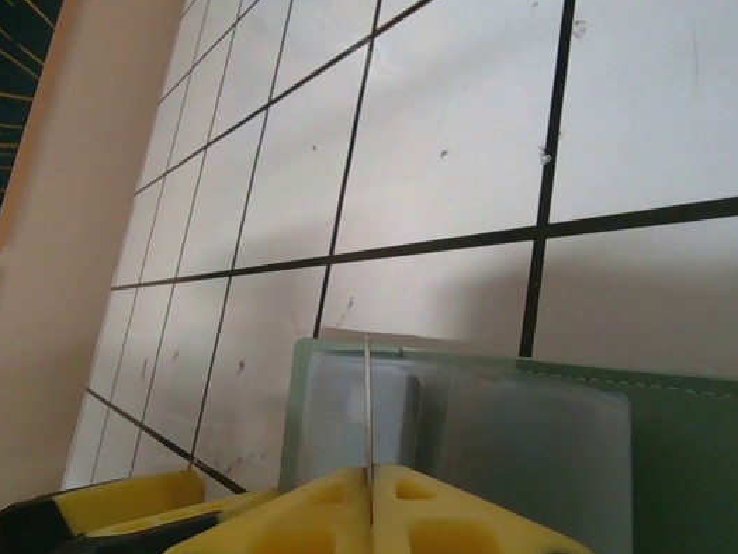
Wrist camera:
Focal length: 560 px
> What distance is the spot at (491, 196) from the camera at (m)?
around 0.160 metres
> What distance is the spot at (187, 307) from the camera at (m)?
around 0.346 metres
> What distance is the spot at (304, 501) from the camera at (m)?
around 0.077 metres
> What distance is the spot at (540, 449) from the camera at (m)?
around 0.119 metres
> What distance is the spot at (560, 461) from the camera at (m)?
around 0.115 metres
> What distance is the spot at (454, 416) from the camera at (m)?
around 0.142 metres
